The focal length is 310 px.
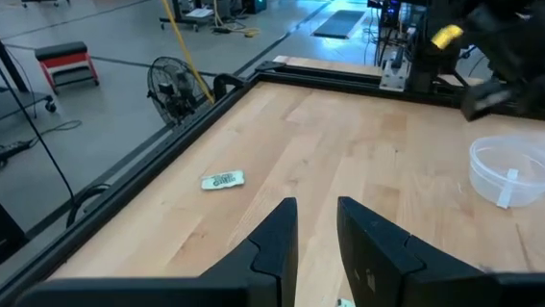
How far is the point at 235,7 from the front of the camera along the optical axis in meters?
4.81

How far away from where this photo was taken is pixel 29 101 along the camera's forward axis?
2544mm

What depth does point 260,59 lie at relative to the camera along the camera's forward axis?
337.1 cm

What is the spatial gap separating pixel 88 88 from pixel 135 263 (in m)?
3.12

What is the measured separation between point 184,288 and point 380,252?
47mm

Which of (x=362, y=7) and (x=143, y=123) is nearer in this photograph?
(x=143, y=123)

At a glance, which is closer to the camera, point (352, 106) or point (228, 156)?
point (228, 156)

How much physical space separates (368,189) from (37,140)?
2551 millimetres

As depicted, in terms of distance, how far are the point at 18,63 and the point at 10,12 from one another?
97.20 inches

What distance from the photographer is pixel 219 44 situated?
12.525 feet

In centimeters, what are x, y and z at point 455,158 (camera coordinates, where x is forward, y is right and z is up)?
(47.9, 29.0, -0.8)

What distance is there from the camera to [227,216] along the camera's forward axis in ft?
1.34

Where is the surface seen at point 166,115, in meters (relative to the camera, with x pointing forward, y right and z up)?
(1.944, -0.649, 0.237)

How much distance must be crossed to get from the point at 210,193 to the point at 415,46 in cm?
47.9

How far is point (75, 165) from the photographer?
199.0cm

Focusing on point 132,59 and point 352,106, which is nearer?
point 352,106

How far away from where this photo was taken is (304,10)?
16.510 ft

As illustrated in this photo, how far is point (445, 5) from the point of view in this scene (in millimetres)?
442

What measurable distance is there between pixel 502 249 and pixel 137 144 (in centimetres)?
215.2

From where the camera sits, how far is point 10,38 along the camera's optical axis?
4230mm

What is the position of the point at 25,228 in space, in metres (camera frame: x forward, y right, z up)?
(1.579, -1.220, -0.371)

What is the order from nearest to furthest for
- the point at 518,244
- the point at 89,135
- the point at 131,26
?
the point at 518,244 < the point at 89,135 < the point at 131,26

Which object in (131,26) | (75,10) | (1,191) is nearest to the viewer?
(1,191)
